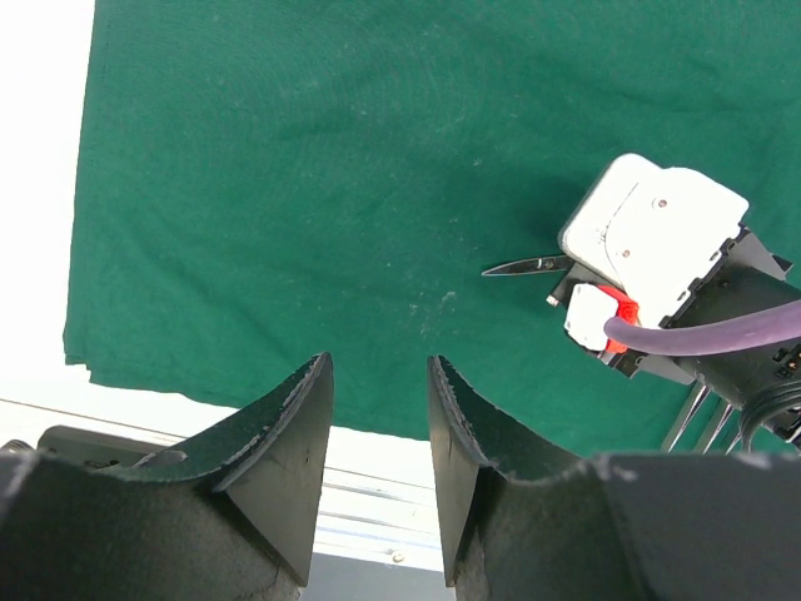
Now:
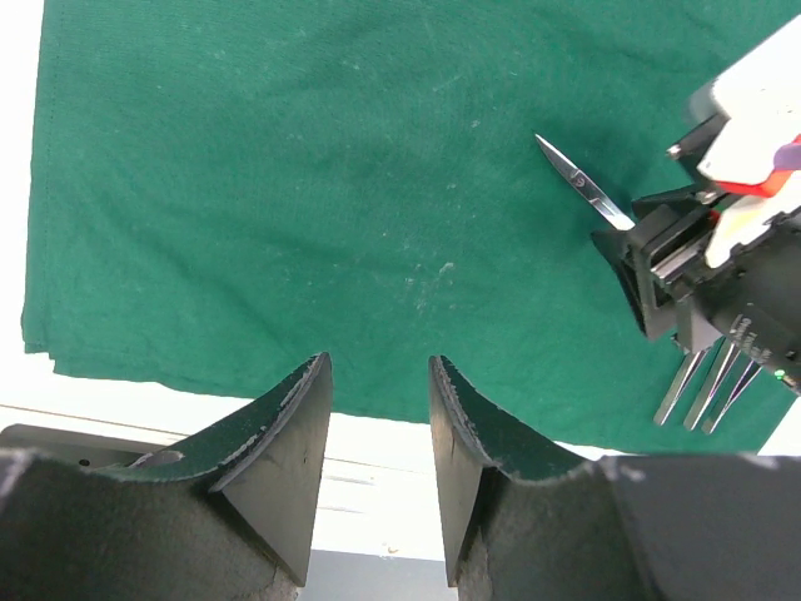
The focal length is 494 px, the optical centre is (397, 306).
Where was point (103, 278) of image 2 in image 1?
[133, 300]
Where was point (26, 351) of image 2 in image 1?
[67, 362]
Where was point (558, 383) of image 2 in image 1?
[561, 408]
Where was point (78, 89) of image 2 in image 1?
[115, 136]
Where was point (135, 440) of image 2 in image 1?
[160, 444]
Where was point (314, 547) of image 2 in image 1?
[318, 550]
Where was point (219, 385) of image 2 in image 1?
[235, 397]
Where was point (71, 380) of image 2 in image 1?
[105, 389]
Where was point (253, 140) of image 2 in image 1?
[268, 179]
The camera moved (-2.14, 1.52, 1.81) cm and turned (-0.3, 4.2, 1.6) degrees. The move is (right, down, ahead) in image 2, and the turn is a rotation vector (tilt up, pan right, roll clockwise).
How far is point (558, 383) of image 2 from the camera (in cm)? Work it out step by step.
Same point in image 1: (561, 408)
Lens distortion: small
With the camera's turn undone = (561, 408) rotated by (0.3, -4.2, -1.6) degrees = (524, 399)
Disparity in x = 524 - 558 = -34 px
Pixels from centre = 524 - 397 = 127 px
Depth = (focal length * move right - pixels from centre * move ahead) / disparity = (494 * (-2.14) - 127 * 1.81) / (-34) = (-1057.16 - 229.87) / (-34) = -1287.03 / (-34) = 37.9 cm
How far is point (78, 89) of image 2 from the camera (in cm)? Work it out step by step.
Same point in image 1: (115, 136)
Lens distortion: small
With the camera's turn undone = (115, 136) rotated by (0.3, -4.2, -1.6) degrees = (59, 134)
Disparity in y = 134 - 89 = 45 px
Pixels from centre = 134 - 306 = -172 px
Depth = (focal length * move down - pixels from centre * move ahead) / disparity = (494 * 1.52 - (-172) * 1.81) / 45 = (750.88 - (-311.32)) / 45 = 1062.2 / 45 = 23.6 cm
